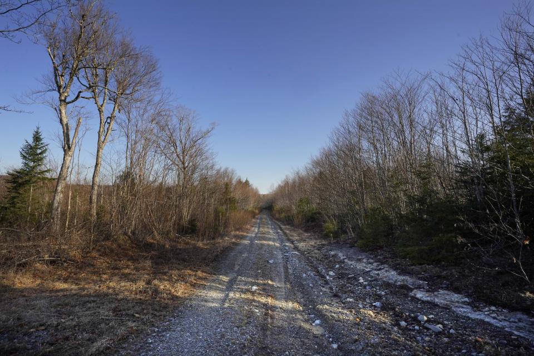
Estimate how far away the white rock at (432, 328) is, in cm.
395.3
